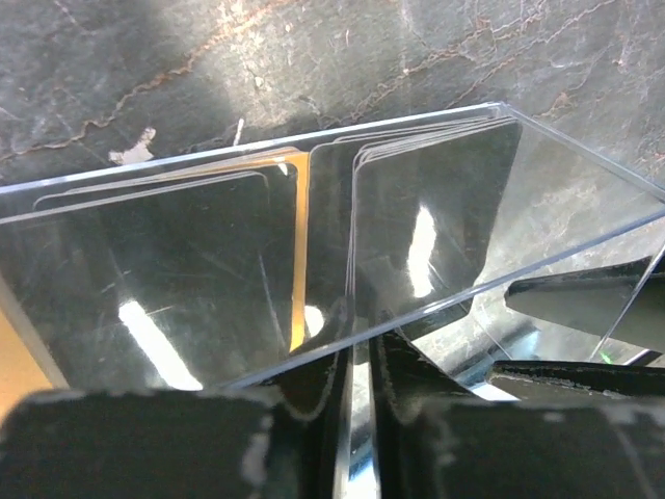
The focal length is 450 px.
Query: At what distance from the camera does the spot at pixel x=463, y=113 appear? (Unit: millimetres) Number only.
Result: 134
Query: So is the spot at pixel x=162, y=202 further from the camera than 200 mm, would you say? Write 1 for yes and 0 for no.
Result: 0
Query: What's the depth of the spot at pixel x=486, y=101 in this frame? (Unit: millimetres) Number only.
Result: 135
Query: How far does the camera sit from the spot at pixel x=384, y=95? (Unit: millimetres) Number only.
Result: 118
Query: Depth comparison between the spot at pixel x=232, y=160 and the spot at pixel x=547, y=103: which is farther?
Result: spot at pixel x=547, y=103
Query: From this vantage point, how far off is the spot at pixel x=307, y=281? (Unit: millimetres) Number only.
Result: 138
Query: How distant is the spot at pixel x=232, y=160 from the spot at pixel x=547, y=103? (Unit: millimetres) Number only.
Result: 108
